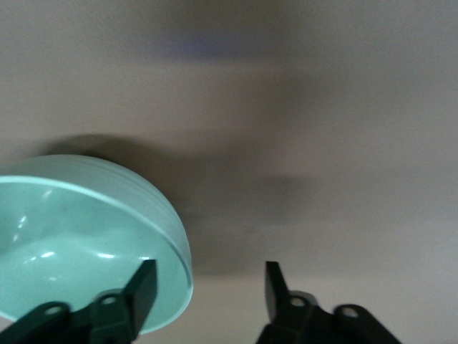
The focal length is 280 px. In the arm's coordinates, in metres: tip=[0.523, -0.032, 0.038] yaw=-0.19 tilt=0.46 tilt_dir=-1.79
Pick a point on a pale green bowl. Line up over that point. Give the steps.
Pale green bowl: pixel (81, 218)
Spot straight below the gripper: (215, 221)
Error right in the image: about -0.092 m
Error up in the image: about 0.011 m
Image right, in the arm's axes = (cos(yaw), sin(yaw)) = (cos(-0.19), sin(-0.19)) = (0.982, -0.189)
Image up, in the arm's axes = (-sin(yaw), cos(yaw)) = (0.189, 0.982)
Move = error right * image right + error up * image up = -0.092 * (0.982, -0.189) + 0.011 * (0.189, 0.982) = (-0.088, 0.028) m
New position = tip + move = (0.523, -0.032) + (-0.088, 0.028) = (0.435, -0.004) m
Distance to move = sqrt((-0.088)^2 + 0.028^2) = 0.092 m
Already lined up (within 0.02 m)? 0.092 >= 0.02, so no
